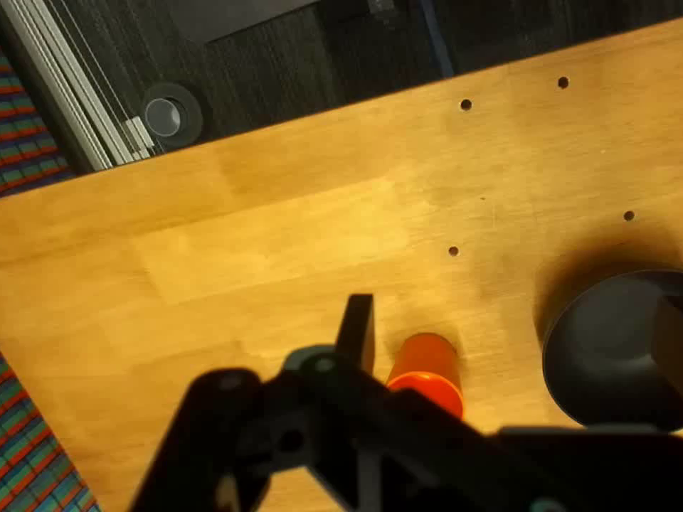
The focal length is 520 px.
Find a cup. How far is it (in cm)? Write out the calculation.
Location: (428, 355)
Edges: (396, 353), (461, 381)
Size in pixels = sqrt((461 - 396)^2 + (381 - 353)^2) = 71 px
Physical size: about 6.9 cm
Distance from the camera = focal length * physical size / size in pixels = 520 * 6.9 / 71 = 50.5 cm
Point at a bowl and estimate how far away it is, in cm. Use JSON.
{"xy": [595, 348], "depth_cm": 51.9}
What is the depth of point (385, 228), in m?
0.49
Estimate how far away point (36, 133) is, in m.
1.11
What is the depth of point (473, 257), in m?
0.49
